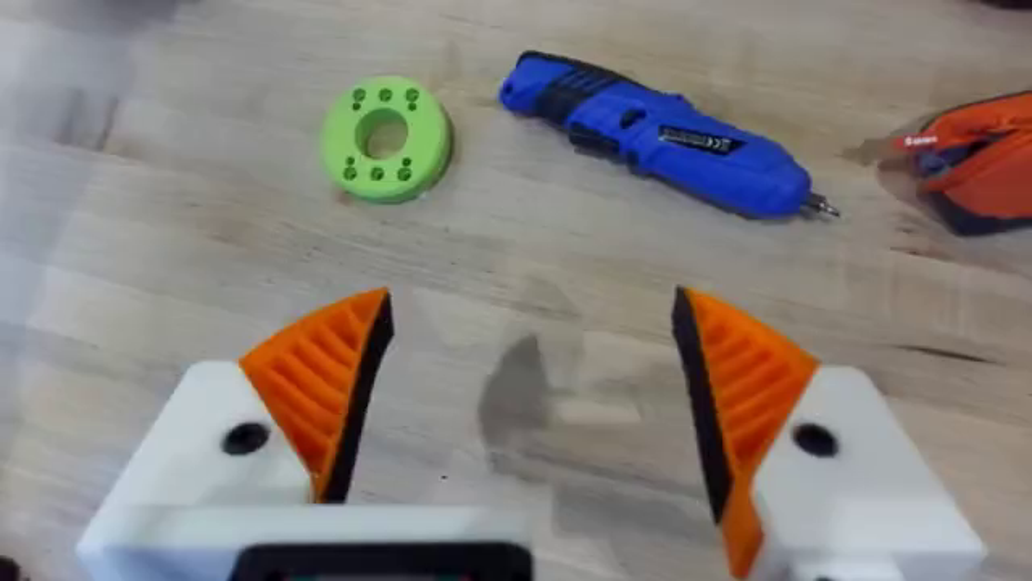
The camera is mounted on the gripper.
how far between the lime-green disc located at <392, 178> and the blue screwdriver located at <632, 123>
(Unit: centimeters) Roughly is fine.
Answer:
approx. 16 cm
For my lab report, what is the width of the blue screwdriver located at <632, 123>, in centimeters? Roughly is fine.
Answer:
approx. 5 cm
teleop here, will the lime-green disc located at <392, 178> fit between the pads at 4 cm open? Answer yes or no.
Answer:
no
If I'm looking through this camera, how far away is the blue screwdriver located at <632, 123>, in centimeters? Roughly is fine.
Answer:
approx. 37 cm
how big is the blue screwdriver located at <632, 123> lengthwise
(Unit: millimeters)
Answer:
approx. 222 mm
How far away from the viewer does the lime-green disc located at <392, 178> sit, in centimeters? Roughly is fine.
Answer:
approx. 40 cm
